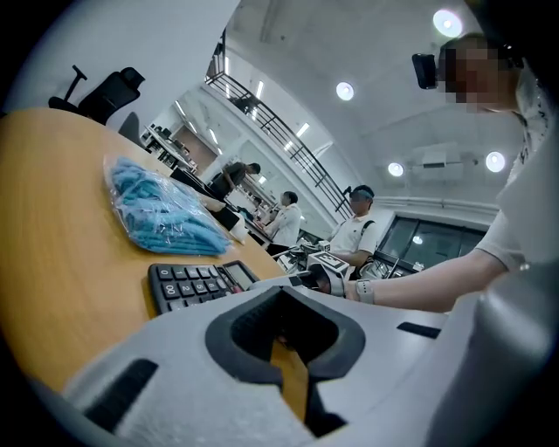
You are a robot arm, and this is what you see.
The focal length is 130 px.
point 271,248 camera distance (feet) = 6
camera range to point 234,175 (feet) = 6
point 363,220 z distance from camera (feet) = 3
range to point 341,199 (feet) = 13
